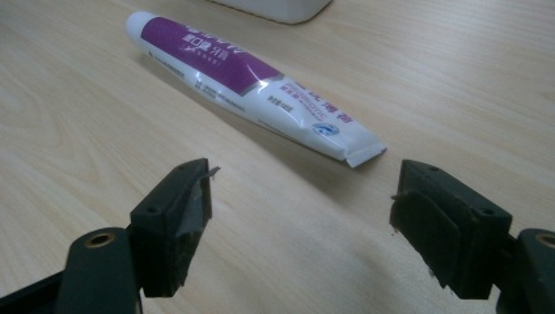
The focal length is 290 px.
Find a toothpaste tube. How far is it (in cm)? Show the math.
Position in the image: (220, 71)
Edge pixels: (238, 114), (267, 64)
Apparent size = sqrt((267 - 238)^2 + (114 - 64)^2) = 58 px
Actual size: about 3.3 cm
Depth = focal length * actual size / apparent size = 290 * 3.3 / 58 = 16.5 cm
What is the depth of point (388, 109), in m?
0.170
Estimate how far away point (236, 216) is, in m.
0.142
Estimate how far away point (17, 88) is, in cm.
21.8
